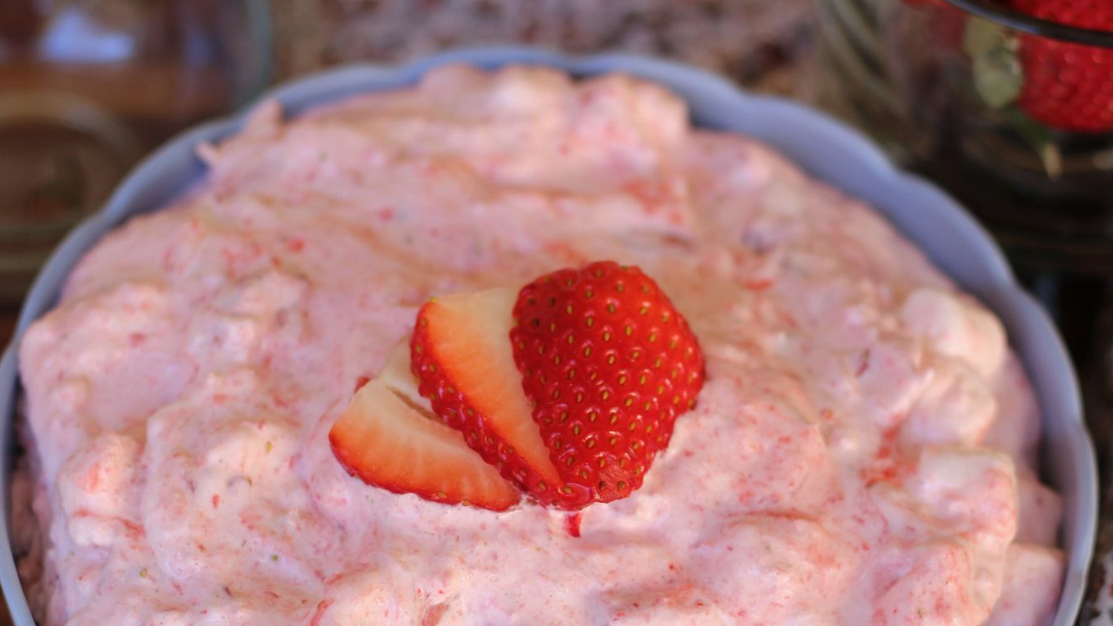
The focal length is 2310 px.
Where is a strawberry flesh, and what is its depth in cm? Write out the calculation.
Position in the image: (481, 383)
Opposite edges: (441, 298), (537, 498)
Size in the image = sqrt((537 - 441)**2 + (498 - 298)**2) = 222 px
Physical size ~ 3.3 cm
Distance from the camera = focal length * physical size / size in the image = 2310 * 3.3 / 222 = 34.3 cm
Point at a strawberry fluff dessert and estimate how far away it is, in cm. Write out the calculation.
Position in the image: (532, 498)
Opposite edges: (27, 426), (1060, 563)
Size in the image = sqrt((1060 - 27)**2 + (563 - 426)**2) = 1042 px
Physical size ~ 15.6 cm
Distance from the camera = focal length * physical size / size in the image = 2310 * 15.6 / 1042 = 34.6 cm
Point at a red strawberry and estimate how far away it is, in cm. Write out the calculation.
Position in the image: (604, 374)
Opposite edges: (601, 262), (609, 499)
Size in the image = sqrt((609 - 601)**2 + (499 - 262)**2) = 237 px
Physical size ~ 3.5 cm
Distance from the camera = focal length * physical size / size in the image = 2310 * 3.5 / 237 = 34.1 cm
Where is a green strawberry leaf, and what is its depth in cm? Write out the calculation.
Position in the image: (994, 62)
Opposite edges: (979, 18), (1005, 105)
Size in the image = sqrt((1005 - 979)**2 + (105 - 18)**2) = 91 px
Physical size ~ 1.5 cm
Distance from the camera = focal length * physical size / size in the image = 2310 * 1.5 / 91 = 38.1 cm
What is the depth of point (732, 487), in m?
0.354
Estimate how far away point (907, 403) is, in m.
0.366
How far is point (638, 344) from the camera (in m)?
0.342
